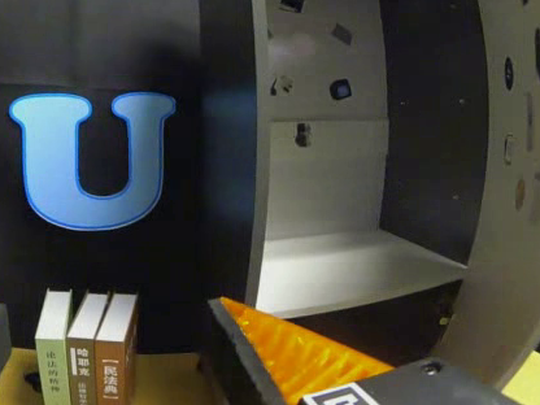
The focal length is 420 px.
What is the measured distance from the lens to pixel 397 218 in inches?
31.59

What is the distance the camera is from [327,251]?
713mm

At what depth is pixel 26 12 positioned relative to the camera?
1.991 ft

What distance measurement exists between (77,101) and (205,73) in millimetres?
271

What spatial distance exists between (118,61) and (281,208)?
0.449 meters

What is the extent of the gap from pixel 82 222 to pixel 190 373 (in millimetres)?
425

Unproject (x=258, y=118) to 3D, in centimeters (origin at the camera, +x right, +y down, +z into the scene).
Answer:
(-1.0, -9.6, 41.9)

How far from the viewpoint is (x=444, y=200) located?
26.37 inches

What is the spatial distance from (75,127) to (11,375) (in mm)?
589

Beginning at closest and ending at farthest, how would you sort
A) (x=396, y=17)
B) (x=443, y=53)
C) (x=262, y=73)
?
(x=262, y=73) → (x=443, y=53) → (x=396, y=17)

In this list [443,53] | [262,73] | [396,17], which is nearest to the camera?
[262,73]

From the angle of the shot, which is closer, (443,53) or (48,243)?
(443,53)

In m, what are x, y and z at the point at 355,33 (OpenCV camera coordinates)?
(0.191, -0.355, 0.756)

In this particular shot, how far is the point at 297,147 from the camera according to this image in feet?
2.507

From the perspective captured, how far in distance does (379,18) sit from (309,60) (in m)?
0.201

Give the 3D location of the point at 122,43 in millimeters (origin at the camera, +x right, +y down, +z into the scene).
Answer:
(-277, -351, 713)

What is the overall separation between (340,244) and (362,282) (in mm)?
170

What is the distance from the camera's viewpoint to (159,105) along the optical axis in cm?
76.6

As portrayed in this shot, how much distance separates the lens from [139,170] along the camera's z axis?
0.779 m

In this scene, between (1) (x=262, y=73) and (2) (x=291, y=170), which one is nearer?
(1) (x=262, y=73)

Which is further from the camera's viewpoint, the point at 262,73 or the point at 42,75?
the point at 42,75

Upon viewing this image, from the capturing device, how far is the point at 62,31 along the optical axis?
65.6 cm

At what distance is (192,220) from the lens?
84.3 cm
